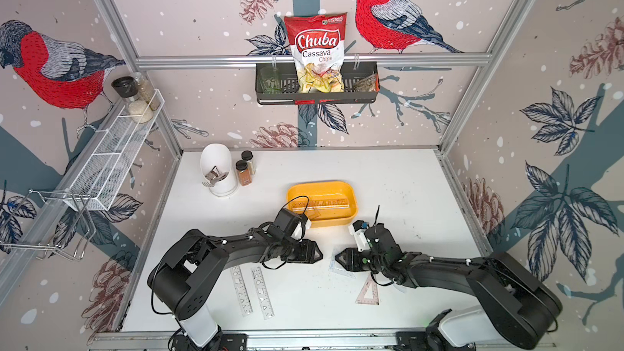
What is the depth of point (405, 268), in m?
0.644
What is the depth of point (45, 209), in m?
0.613
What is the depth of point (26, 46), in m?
0.604
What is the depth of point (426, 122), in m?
1.206
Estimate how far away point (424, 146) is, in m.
1.275
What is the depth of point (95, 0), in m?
0.783
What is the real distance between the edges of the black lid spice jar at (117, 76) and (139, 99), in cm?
8.8
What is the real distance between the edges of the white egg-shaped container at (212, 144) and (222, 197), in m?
0.204
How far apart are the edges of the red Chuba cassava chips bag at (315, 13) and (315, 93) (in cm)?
22.4
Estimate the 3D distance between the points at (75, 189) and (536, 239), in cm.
123.0
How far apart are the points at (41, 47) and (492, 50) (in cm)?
126.3
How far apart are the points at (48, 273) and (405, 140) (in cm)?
127.8
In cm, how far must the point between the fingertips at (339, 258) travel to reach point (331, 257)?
3.2
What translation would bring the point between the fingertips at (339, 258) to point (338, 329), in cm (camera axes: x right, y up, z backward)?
-2.2, -16.3, 11.4
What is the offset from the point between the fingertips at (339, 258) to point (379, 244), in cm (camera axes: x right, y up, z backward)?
7.6, 9.2, 17.8
